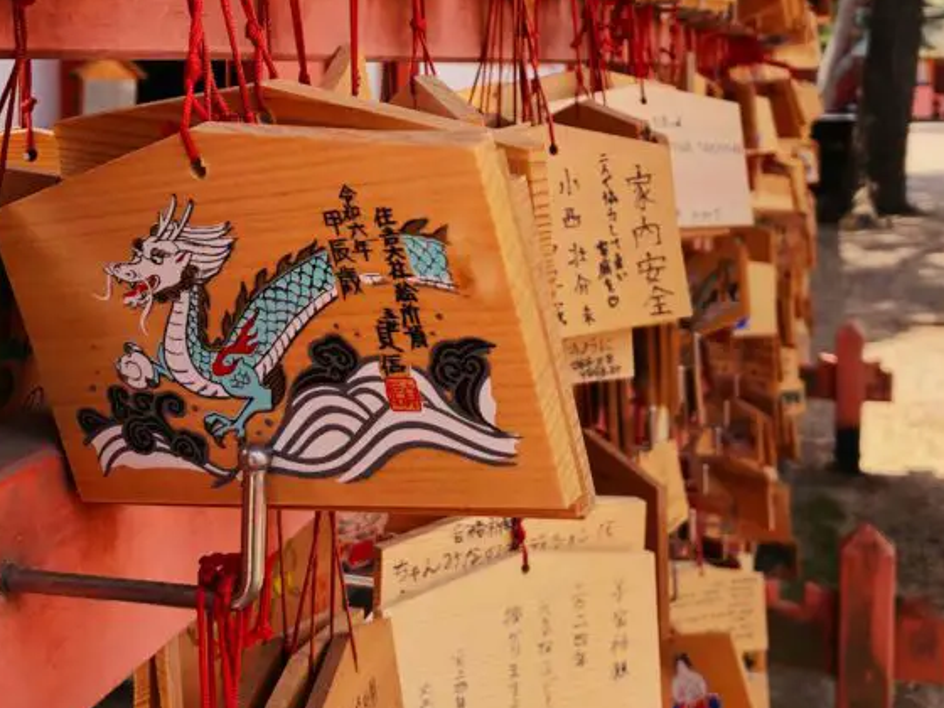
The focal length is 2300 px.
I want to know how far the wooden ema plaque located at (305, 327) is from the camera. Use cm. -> 57 centimetres
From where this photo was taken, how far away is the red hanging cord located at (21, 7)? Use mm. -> 609 millimetres
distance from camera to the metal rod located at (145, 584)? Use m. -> 0.58 metres
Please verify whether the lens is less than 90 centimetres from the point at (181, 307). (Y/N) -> Y
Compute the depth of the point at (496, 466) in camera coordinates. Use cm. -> 57 centimetres
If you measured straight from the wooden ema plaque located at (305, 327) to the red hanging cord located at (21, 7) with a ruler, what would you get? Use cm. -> 12 centimetres
